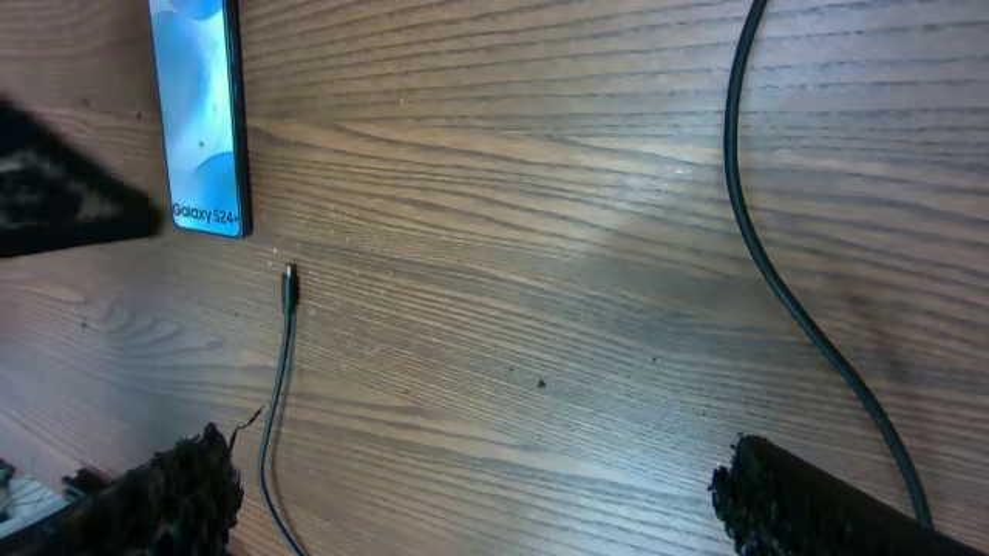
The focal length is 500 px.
**Question:** which direction should the robot hand go, and how much, to face the phone straight on
**Answer:** Left: 18.6 cm, then up: 8.5 cm

